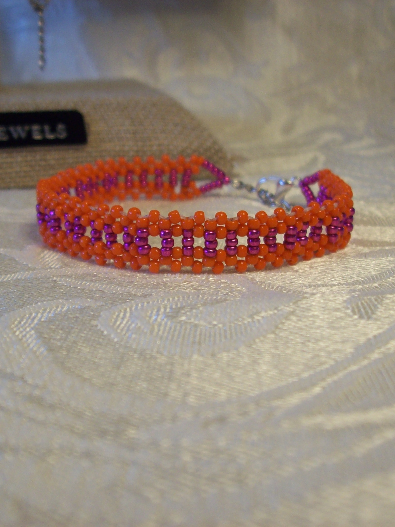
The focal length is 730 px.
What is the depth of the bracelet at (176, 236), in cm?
14.8
